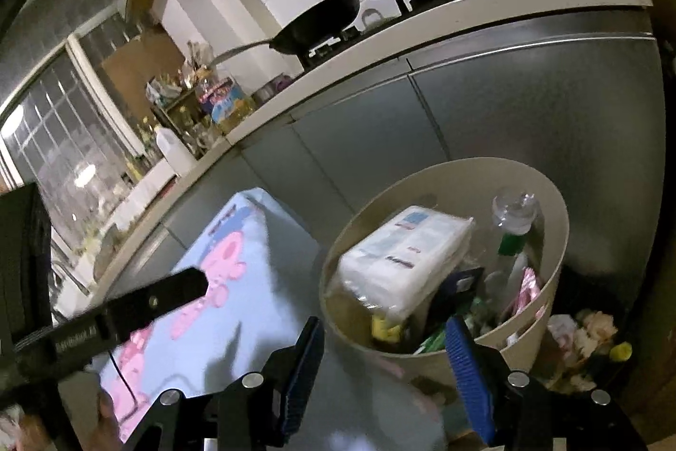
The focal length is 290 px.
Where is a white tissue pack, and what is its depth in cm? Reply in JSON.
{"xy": [402, 262], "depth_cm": 19.6}
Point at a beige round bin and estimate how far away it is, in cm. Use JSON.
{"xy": [463, 187], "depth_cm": 29.6}
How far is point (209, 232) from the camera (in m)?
0.479
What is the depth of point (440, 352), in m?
0.158
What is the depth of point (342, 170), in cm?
69.2
